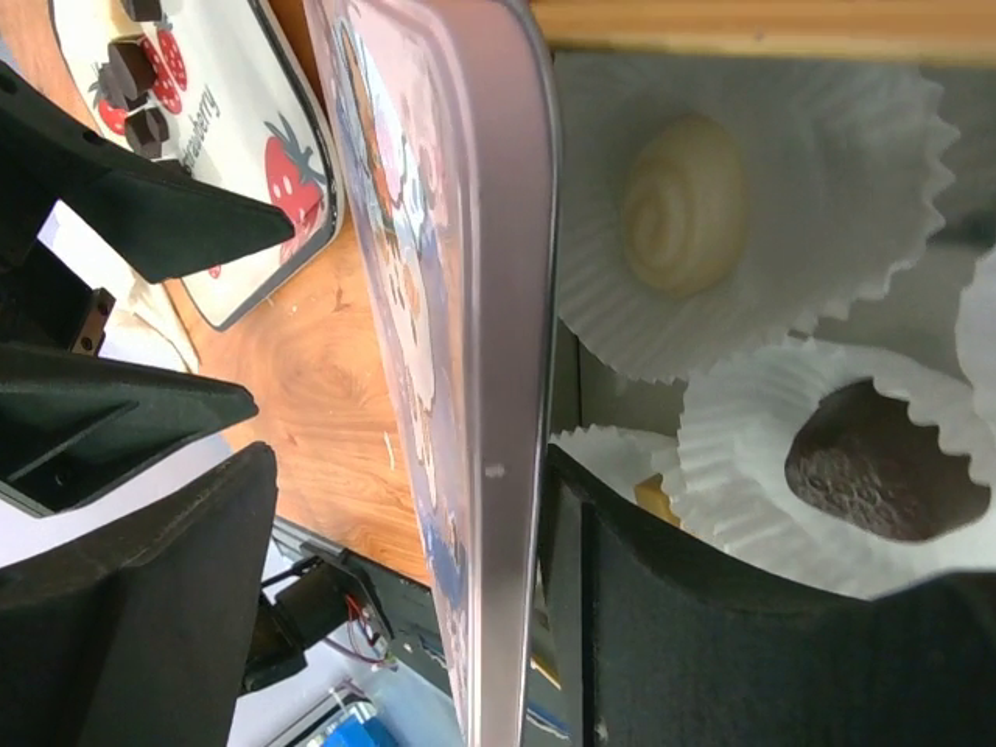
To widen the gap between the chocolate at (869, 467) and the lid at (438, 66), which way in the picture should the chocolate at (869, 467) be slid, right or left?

Right.

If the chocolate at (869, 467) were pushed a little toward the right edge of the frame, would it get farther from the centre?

Yes.

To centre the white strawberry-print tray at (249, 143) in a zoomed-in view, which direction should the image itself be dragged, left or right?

Right.

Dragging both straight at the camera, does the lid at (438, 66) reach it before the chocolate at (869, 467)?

Yes.

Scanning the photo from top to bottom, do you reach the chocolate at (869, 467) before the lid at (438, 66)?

No.

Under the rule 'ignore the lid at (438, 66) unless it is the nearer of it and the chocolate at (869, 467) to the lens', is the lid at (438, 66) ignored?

No.

